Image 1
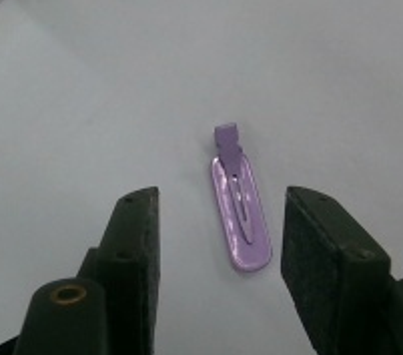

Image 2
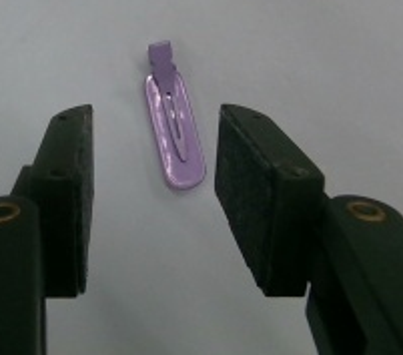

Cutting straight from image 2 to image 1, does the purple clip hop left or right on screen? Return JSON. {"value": "right"}
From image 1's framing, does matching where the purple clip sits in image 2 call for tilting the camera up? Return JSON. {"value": "no"}
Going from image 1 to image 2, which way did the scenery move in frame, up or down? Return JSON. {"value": "up"}
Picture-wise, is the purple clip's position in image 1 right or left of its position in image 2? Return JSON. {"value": "right"}
